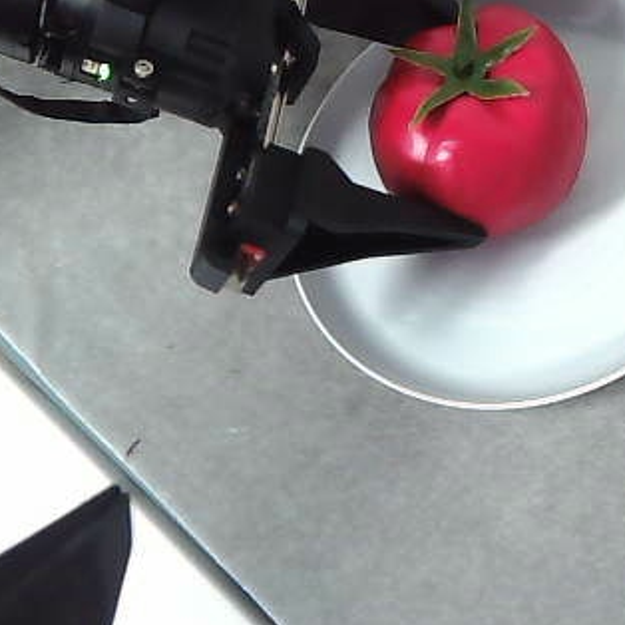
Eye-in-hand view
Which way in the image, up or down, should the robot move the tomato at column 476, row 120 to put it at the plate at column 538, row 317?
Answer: Down
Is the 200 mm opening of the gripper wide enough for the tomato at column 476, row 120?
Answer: Yes
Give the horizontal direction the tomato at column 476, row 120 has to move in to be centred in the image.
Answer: Left
